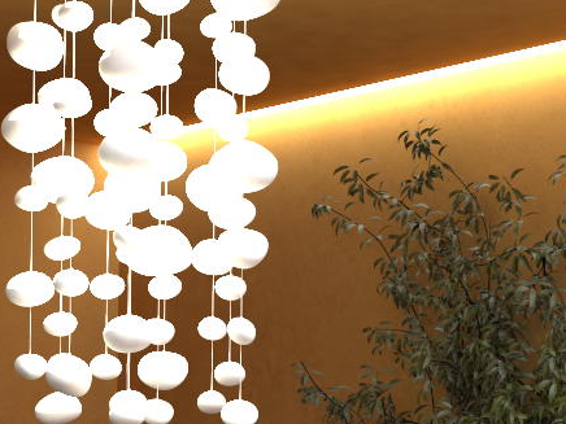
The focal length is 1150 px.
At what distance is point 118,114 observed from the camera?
111 inches

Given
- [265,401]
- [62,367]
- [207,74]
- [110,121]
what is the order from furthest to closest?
[265,401], [207,74], [110,121], [62,367]

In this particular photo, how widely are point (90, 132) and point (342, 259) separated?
88.6 inches

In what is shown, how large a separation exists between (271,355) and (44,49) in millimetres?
4277

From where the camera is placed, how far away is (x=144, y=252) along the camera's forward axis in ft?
8.60

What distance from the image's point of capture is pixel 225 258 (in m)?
2.61

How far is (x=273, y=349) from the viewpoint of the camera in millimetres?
6771

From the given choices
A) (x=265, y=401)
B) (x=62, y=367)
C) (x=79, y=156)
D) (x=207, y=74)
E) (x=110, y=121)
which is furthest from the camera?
(x=79, y=156)

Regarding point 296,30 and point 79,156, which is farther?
point 79,156

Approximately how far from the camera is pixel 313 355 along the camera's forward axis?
649 cm

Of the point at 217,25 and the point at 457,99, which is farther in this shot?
the point at 457,99

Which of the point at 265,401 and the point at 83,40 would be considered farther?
the point at 265,401

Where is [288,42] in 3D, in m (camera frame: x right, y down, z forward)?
(0.03, -0.75, 5.23)

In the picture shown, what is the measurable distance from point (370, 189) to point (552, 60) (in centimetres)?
108

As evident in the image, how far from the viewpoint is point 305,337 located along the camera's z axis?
6.55 m

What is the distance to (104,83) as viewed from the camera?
20.2 ft

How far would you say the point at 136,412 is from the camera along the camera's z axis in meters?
2.44

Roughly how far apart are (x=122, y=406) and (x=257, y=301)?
4.49 meters

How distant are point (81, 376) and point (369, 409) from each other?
3020mm

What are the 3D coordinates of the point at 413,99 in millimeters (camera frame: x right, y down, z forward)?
(673, -578, 6025)

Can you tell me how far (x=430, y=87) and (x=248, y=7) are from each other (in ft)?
11.2

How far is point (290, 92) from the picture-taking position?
250 inches

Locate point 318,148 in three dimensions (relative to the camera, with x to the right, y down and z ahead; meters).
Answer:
(0.20, -0.36, 6.59)
